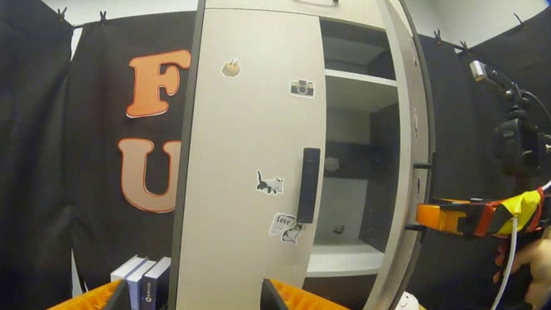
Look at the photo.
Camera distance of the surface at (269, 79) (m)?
Around 0.494 m
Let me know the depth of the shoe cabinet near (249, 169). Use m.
Around 0.477 m
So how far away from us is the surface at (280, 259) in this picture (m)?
Around 0.484 m
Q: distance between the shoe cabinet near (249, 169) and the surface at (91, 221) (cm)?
Around 84.9 cm
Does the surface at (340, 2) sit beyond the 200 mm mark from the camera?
Yes
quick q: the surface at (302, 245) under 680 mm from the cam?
Yes
